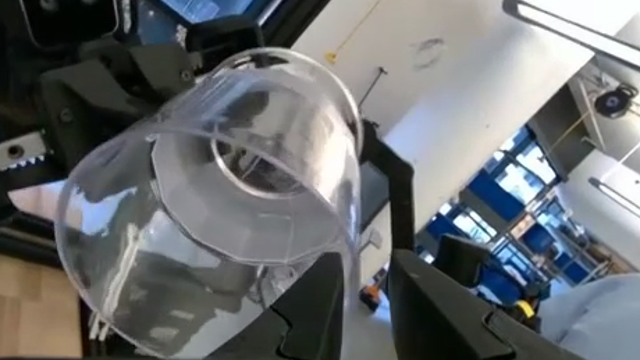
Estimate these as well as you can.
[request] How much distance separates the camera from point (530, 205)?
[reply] 3.42 m, roughly.
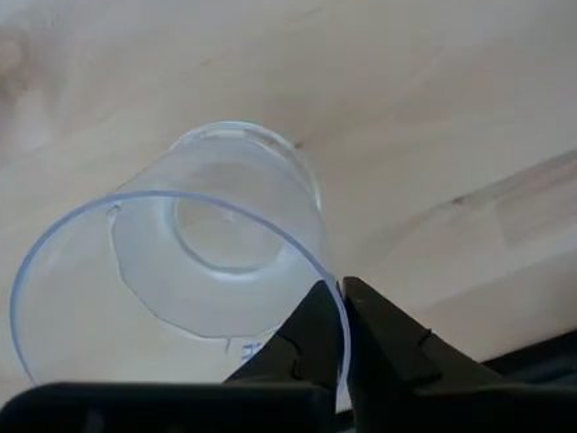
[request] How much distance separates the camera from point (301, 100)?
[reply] 0.17 m, roughly.
